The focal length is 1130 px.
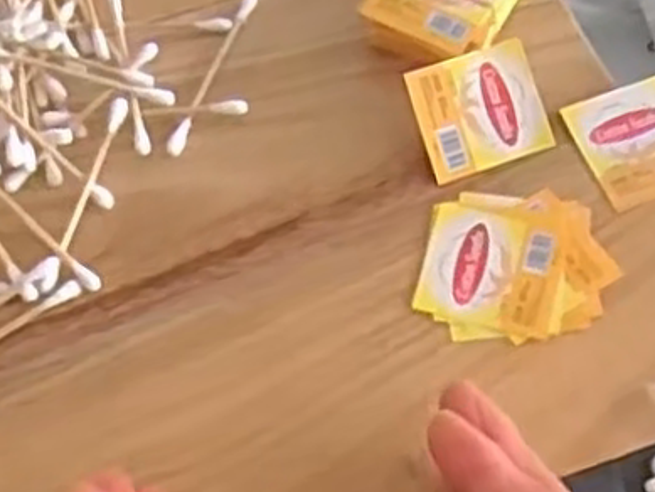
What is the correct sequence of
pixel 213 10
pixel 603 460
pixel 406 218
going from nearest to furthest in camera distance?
pixel 603 460
pixel 406 218
pixel 213 10

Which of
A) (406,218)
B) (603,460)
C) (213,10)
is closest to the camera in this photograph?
(603,460)

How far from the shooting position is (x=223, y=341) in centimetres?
35.7

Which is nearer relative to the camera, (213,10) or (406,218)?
(406,218)

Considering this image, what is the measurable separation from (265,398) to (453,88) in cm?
12.1

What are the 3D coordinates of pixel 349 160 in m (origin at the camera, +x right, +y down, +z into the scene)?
(0.008, -0.029, 0.387)

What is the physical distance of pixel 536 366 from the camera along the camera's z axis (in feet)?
1.147

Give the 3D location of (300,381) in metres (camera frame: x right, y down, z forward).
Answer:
(-0.008, 0.042, 0.351)

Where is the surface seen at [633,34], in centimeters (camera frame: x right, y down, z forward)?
(12.4, -8.5, 45.1)

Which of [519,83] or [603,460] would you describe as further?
[519,83]

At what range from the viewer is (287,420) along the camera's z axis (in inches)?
13.61

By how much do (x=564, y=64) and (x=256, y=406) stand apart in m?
0.165

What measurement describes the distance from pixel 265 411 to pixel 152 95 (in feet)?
0.395

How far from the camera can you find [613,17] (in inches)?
17.80

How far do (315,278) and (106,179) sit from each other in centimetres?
7.9

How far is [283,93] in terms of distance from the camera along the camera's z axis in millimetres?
399

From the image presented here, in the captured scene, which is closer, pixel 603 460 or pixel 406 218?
pixel 603 460

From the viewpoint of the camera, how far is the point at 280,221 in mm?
378

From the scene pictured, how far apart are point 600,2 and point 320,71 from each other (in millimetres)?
129

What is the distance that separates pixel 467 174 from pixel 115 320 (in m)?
0.126

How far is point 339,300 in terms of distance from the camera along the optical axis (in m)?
0.362

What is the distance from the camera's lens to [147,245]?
1.226ft

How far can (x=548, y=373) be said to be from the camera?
0.348 meters
